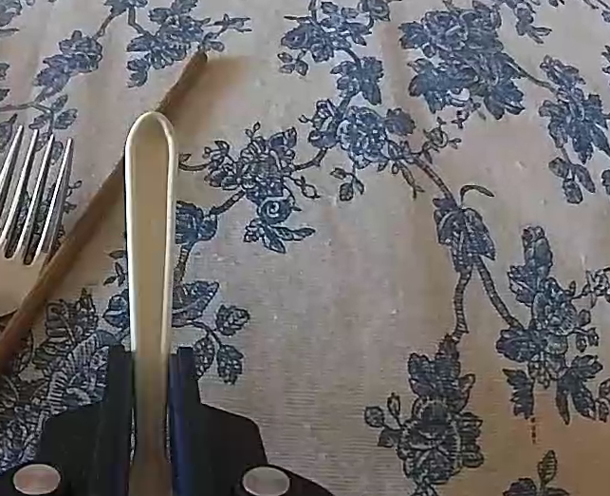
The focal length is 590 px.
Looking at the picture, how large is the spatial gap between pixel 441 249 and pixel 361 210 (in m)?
0.026

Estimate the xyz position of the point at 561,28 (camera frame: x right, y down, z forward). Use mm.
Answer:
(119, -92, 230)

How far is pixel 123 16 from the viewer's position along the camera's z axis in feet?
0.715

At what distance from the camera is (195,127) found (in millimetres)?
187

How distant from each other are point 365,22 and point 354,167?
74 mm

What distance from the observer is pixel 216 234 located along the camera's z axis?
0.166 m

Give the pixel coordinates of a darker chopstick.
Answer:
[116,181]

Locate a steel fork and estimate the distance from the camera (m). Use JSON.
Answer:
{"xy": [2, 248], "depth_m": 0.158}

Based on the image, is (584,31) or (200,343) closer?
(200,343)

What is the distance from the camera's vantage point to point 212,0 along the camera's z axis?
225 mm

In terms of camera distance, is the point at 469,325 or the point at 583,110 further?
the point at 583,110

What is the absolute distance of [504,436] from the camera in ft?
0.460

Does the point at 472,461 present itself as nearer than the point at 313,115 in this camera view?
Yes

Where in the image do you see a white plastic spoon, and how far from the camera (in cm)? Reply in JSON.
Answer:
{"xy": [151, 229], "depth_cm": 13.5}

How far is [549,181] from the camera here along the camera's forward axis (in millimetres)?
184

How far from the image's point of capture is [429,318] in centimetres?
15.6

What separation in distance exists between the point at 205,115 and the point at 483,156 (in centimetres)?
9.4

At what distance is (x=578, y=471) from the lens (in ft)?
0.446

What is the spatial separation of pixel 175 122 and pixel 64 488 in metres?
0.139

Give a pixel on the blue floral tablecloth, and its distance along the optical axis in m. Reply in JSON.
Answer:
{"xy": [438, 58], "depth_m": 0.210}

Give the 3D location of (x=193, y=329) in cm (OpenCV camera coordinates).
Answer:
(-2.9, 2.1, 15.1)
